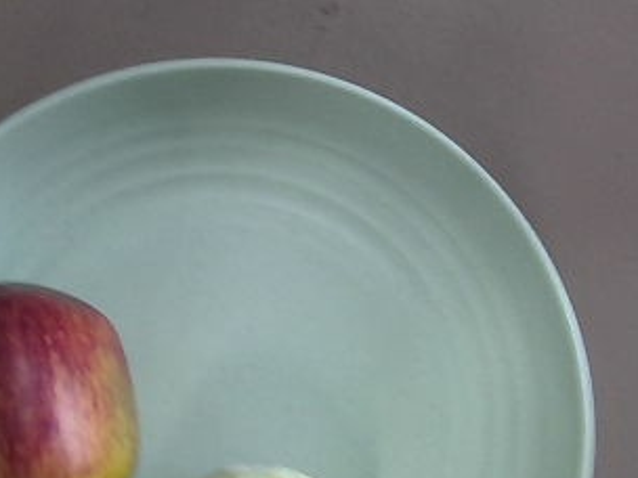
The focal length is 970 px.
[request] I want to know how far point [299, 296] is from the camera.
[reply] 31.1 cm
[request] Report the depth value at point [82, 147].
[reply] 29.7 cm
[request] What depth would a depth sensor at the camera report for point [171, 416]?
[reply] 30.3 cm
